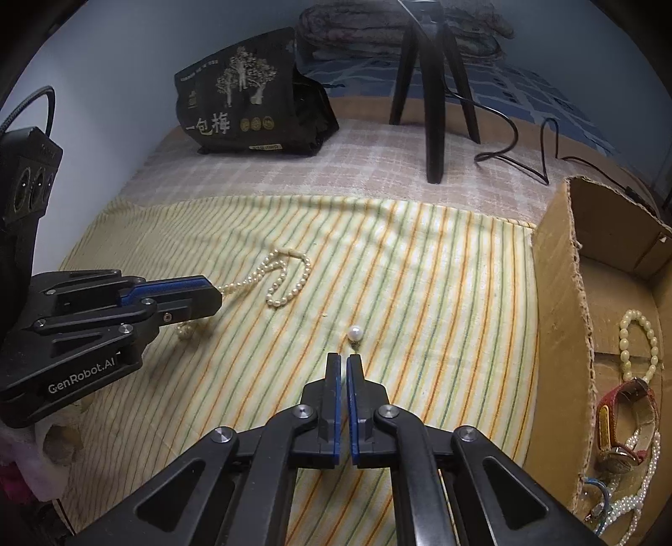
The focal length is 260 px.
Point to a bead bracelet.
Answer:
(638, 344)

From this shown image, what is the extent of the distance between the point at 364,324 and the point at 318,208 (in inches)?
3.97

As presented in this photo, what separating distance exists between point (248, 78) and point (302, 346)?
27.1 centimetres

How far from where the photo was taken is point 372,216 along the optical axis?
177 mm

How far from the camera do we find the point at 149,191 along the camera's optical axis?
11.61 inches

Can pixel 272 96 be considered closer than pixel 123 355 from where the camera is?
No

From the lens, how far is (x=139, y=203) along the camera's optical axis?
283 millimetres

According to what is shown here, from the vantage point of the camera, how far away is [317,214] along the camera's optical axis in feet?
0.62

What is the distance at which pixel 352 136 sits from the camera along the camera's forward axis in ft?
0.85

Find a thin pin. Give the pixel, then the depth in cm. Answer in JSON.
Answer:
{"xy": [355, 334], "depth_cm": 13.9}

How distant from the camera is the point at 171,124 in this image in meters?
0.40

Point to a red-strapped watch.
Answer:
(621,420)

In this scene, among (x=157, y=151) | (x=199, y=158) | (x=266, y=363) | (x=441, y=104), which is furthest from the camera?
(x=157, y=151)

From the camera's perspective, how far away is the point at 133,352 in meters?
0.08

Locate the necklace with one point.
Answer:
[290,277]

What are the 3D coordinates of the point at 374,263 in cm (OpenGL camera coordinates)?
(2.3, 1.8, -16.1)

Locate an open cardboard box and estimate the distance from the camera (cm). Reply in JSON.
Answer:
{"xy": [558, 294], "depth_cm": 8.9}

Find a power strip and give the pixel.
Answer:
(29, 176)

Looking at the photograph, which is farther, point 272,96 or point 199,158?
point 199,158

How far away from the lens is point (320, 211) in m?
0.19

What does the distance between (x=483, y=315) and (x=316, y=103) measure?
252mm

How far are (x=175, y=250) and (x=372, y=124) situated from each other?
265 millimetres

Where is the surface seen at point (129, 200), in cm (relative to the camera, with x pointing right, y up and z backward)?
(-34.4, 15.2, -30.4)
